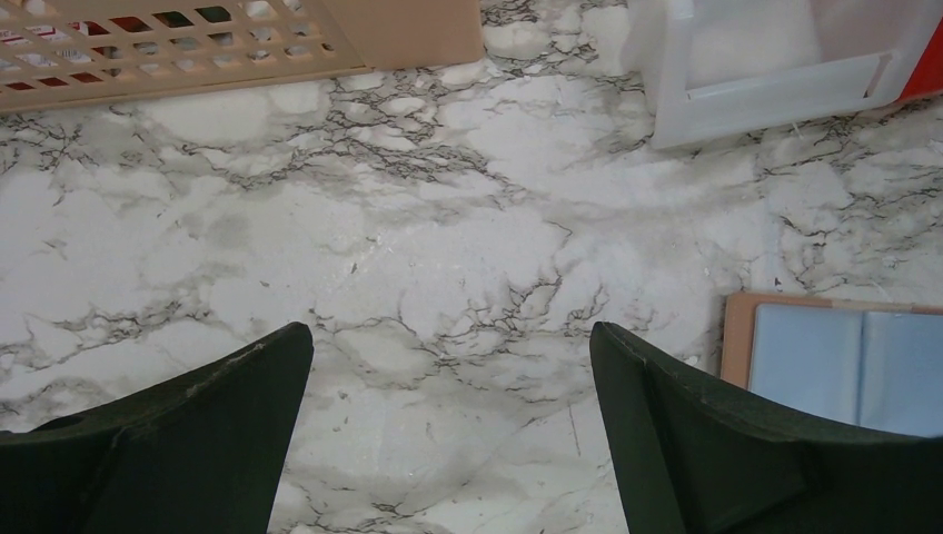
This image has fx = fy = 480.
What is the depth gap between the gripper fingertips and the white bin at pixel (751, 63), along the approach direction only in inches? Format: JSON
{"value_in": 7.1}

to reach the white bin at pixel (751, 63) do the jaws go right? Format: JSON
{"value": true}

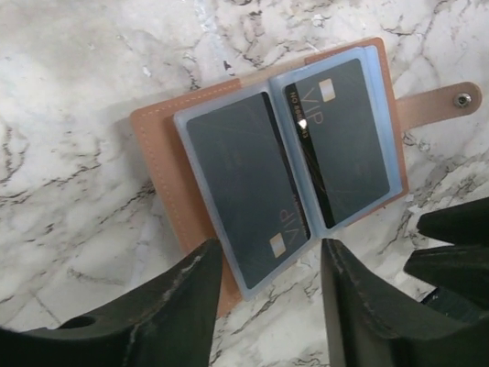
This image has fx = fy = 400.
What is the depth gap between the gripper fingertips and the black VIP credit card at pixel (233, 133), along the approach direction only in inches? Format: JSON
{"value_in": 2.4}

to reach the black VIP credit card at pixel (233, 133) do the jaws go right? Format: JSON
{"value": false}

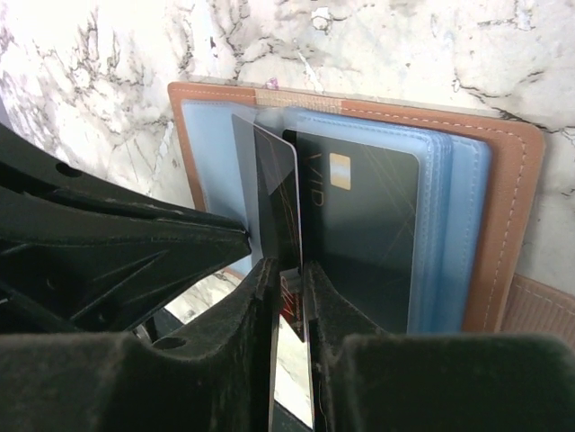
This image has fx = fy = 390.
to reach the black VIP credit card at pixel (359, 179) do the jaws go right? Format: JSON
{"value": true}

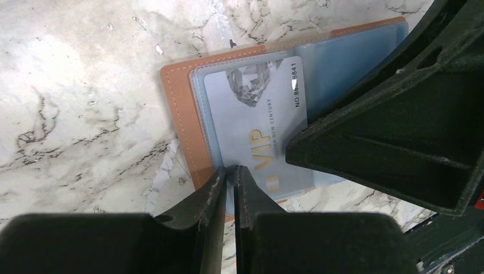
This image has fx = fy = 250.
to reach the pale grey VIP credit card at pixel (254, 91) do the jaws go right? Format: JSON
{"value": true}

